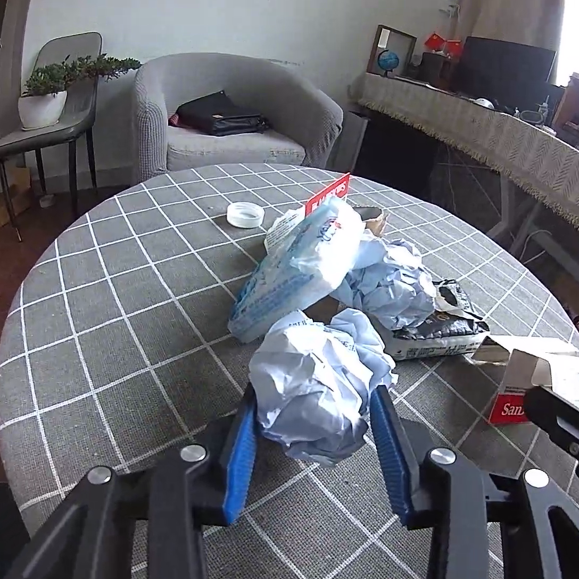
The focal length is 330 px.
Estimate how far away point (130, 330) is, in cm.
15.7
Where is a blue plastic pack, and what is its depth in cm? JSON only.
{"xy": [298, 266], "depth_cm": 12.6}
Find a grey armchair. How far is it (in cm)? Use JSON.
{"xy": [234, 149], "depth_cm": 92.3}
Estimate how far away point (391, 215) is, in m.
0.34
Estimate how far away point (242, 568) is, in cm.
8.9
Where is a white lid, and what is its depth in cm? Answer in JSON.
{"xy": [245, 216], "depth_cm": 26.5}
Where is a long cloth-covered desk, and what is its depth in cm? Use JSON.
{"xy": [559, 159], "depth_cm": 60.7}
